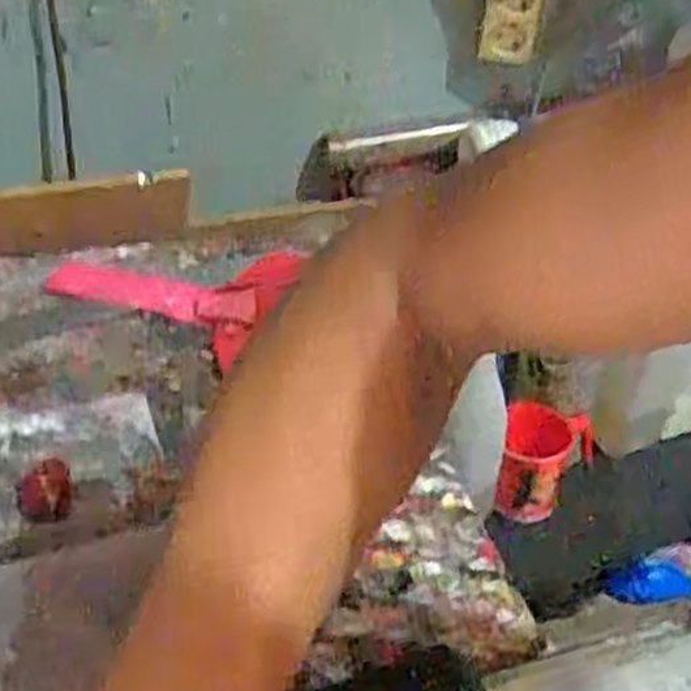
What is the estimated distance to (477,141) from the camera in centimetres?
99.9

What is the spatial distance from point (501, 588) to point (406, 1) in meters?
0.673

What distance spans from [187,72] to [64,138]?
0.579 ft

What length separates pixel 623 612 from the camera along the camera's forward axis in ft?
3.626

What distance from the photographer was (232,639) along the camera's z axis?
12.62 inches

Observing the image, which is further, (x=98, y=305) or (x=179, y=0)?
(x=179, y=0)

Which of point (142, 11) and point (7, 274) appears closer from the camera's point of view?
point (7, 274)

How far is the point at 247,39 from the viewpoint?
1094 millimetres

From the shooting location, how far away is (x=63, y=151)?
1199 mm

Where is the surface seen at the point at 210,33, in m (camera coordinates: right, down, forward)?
(-0.135, -0.314, 1.047)

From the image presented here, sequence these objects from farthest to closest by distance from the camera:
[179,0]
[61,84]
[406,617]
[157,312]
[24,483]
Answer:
[61,84] > [179,0] > [157,312] > [24,483] > [406,617]

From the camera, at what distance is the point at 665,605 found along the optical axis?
1110mm

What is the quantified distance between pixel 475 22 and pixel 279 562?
31.66 inches

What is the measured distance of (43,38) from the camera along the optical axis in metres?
0.988

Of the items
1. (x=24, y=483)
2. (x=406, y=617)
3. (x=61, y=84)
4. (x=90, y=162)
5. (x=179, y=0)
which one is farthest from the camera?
(x=90, y=162)

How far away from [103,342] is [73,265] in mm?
81

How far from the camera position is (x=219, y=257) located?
74.3cm

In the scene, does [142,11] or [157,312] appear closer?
[157,312]

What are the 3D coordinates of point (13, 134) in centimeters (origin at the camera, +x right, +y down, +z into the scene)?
(-34.8, -22.2, 111.3)

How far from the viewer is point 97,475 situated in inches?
23.49

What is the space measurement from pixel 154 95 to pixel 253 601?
36.68 inches

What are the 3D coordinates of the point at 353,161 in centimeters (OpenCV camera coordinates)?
(0.9, -19.1, 106.7)

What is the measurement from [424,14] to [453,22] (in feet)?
0.173
